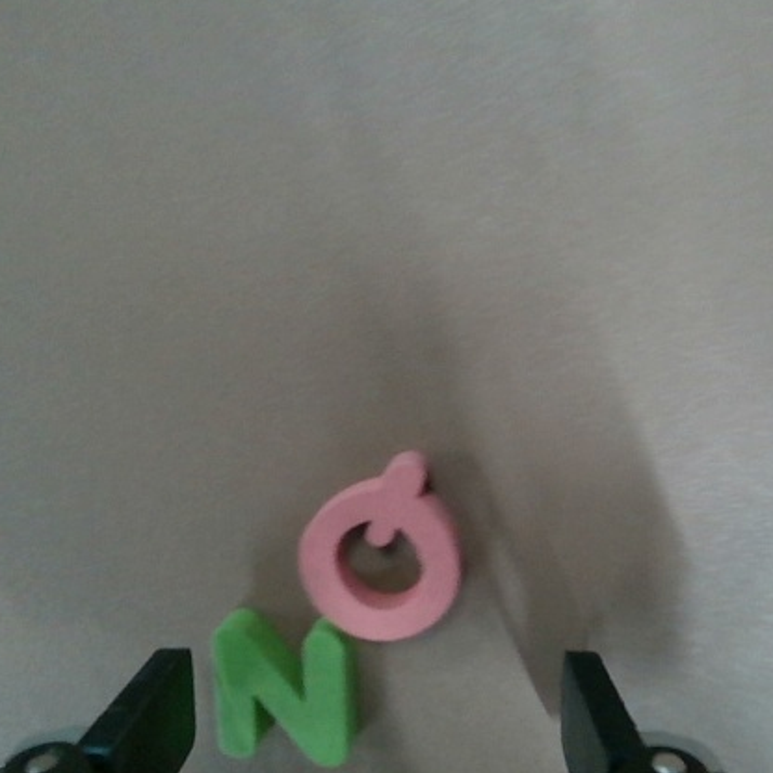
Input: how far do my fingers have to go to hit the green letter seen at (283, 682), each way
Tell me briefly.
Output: You'd move 0.019 meters to the left, 0.009 meters up and 0.011 meters back.
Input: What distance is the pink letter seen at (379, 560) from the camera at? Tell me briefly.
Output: About 0.151 meters from the camera.
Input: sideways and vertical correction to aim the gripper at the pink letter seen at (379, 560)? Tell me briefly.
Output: About 0.002 meters to the right and 0.036 meters up.
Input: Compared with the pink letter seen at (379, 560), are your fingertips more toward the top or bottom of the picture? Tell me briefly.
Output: The fingertips are closer to the bottom edge than the pink letter seen at (379, 560).
